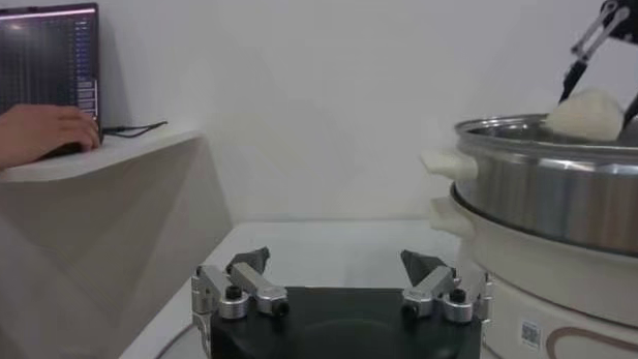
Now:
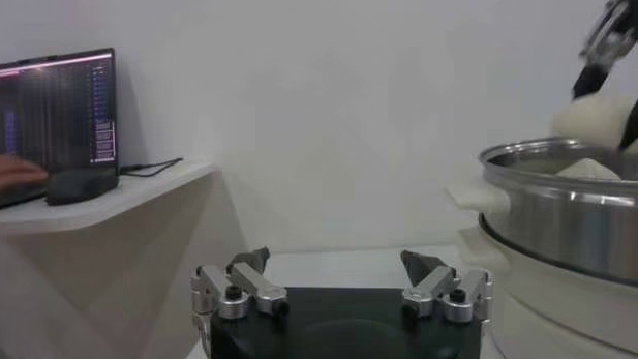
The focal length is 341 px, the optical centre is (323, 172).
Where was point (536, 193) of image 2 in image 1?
[504, 160]
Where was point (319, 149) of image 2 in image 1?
[304, 119]
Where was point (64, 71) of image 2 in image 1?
[45, 25]
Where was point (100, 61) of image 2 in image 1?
[83, 16]
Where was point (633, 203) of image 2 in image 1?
[595, 168]
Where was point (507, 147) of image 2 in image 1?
[483, 122]
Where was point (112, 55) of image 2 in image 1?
[95, 10]
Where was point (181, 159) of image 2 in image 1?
[165, 123]
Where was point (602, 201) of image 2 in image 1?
[566, 166]
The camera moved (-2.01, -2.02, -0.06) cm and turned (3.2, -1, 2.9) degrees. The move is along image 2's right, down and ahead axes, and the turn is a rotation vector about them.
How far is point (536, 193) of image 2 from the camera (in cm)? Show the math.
Same point in image 1: (504, 160)
Lens distortion: small
Corrected for the turn = (504, 160) rotated by (-3.2, 1, -2.9) degrees = (511, 170)
Disparity in x = 511 - 536 = -25 px
Pixels from centre = 511 - 323 = 188 px
Depth = (focal length * move right - pixels from centre * move ahead) / disparity = (341 * (-2.01) - 188 * (-0.06)) / (-25) = (-685.41 - (-11.28)) / (-25) = -674.13 / (-25) = 27.0 cm
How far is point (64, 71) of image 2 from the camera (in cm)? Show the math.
Same point in image 1: (45, 25)
Lens distortion: small
Corrected for the turn = (45, 25) rotated by (-3.2, 1, -2.9) degrees = (54, 62)
Disparity in x = 54 - 64 = -10 px
Pixels from centre = 54 - 323 = -269 px
Depth = (focal length * move right - pixels from centre * move ahead) / disparity = (341 * (-2.01) - (-269) * (-0.06)) / (-10) = (-685.41 - 16.14) / (-10) = -701.55 / (-10) = 70.2 cm
